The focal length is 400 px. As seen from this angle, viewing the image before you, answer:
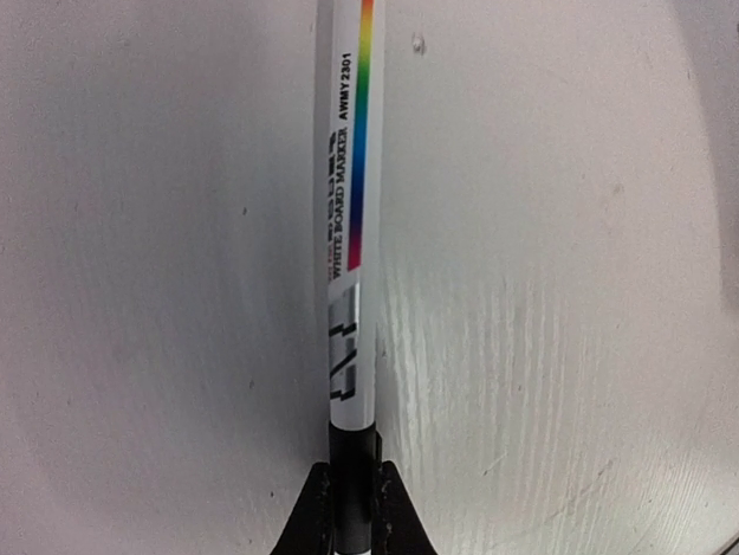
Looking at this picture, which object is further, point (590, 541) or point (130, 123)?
point (590, 541)

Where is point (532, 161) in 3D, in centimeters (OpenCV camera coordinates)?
(4.2, -3.0, 9.6)

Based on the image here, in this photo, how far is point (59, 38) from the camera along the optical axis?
68 millimetres

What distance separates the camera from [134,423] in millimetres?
88

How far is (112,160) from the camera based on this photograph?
0.08 m

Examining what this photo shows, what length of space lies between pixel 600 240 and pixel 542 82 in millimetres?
48

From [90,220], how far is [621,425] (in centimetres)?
17.4

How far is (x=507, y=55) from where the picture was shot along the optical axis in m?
0.09

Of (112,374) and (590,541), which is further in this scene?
(590,541)

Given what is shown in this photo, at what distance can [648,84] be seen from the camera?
0.10 m

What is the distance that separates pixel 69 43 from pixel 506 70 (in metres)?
0.11

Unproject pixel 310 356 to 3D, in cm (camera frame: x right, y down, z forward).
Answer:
(-1.4, 1.9, 9.3)

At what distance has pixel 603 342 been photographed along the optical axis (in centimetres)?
11.0

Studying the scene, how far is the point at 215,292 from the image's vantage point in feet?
0.28

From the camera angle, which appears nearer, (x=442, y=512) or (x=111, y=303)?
(x=111, y=303)

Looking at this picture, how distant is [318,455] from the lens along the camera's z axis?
9.8 cm

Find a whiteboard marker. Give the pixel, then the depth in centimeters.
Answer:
[350,232], 9.0 centimeters

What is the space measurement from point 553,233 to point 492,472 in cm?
7.3
